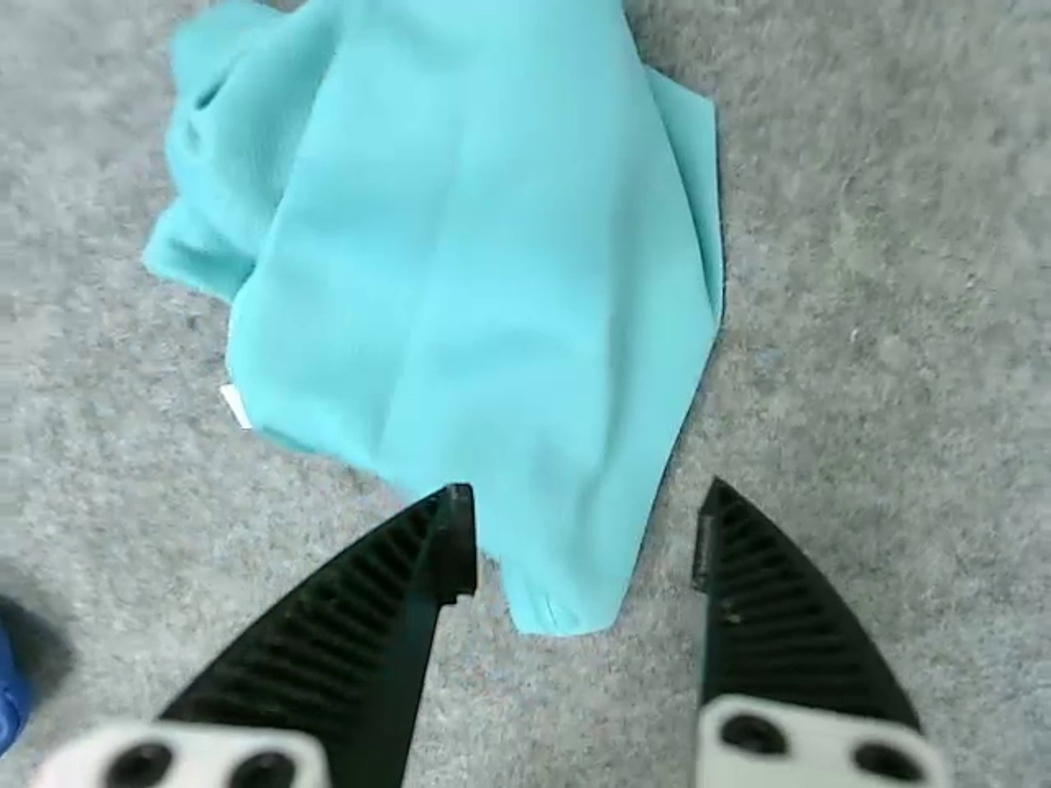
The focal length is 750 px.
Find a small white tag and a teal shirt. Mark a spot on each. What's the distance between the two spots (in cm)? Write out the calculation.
Small white tag: at (235, 406), depth ≈ 24.2 cm
Teal shirt: at (462, 296), depth ≈ 23.5 cm
Gap in the image plane ≈ 8.1 cm
Depth gap = 24.2 − 23.5 = 0.7 cm
Straight-line distance = √(gap in the image plane² + depth gap²) = √(8.1² + 0.7²) = 8.1 cm
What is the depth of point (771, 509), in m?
0.25
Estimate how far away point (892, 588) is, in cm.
25.7
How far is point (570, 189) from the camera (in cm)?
22.8
